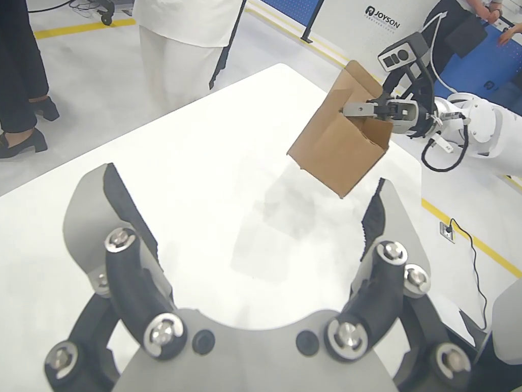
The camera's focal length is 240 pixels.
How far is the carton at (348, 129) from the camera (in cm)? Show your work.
Real size ≈ 10.4 cm
Endpoints: (318, 108), (384, 154)
Size in the image = √((384 - 318)² + (154 - 108)²) = 80 px
Depth = focal length · real size / size in the image = 240 · 10.4 / 80 = 31.2 cm
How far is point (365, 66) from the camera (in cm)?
302.0
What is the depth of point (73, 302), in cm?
24.3
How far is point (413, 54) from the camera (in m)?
0.344
